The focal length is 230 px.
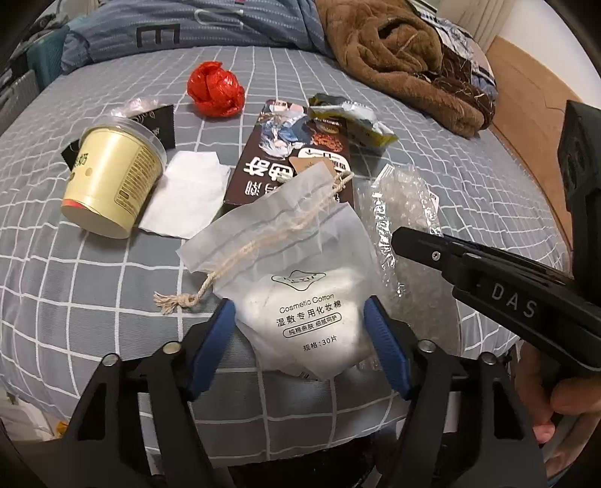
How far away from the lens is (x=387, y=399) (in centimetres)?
14.1

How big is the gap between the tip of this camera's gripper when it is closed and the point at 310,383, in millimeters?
56

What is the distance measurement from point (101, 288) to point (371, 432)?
0.25 metres

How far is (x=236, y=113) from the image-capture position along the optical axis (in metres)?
0.26

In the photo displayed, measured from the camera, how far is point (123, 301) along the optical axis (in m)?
0.12

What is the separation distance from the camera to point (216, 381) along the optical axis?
0.12 metres

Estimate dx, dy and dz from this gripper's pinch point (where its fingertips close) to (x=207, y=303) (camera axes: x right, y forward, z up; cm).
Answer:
(-6.0, 1.2, -0.3)

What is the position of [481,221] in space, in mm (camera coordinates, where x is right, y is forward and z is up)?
(307, 296, 42)

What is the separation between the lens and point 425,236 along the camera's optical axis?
0.390 ft

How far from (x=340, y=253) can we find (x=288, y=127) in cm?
13.4

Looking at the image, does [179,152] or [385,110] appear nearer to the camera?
[179,152]

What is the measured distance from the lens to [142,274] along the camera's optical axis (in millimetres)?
140

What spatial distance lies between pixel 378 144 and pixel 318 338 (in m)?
0.22

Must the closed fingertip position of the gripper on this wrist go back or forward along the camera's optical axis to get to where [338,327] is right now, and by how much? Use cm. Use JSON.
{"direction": "back", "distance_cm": 2.2}

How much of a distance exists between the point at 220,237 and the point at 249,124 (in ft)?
0.64

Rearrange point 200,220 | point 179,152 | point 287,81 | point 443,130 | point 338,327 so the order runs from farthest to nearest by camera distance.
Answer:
point 443,130 → point 287,81 → point 179,152 → point 200,220 → point 338,327

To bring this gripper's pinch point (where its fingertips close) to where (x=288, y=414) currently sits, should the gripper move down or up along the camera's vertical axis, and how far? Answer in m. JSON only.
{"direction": "down", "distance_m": 0.076}

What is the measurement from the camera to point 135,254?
14.6 cm

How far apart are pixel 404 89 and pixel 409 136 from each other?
0.765 ft

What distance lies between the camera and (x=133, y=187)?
5.03 inches

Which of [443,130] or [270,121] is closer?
[270,121]

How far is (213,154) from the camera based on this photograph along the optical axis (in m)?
0.21

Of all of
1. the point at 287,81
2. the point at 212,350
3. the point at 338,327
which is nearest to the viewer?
the point at 212,350

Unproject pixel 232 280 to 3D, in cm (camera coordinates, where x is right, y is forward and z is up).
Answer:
(-3.6, 12.1, -1.8)

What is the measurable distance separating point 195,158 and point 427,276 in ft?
0.74

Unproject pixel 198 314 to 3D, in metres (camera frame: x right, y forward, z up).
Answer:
(-0.066, 0.138, -0.045)

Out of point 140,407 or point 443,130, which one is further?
point 443,130
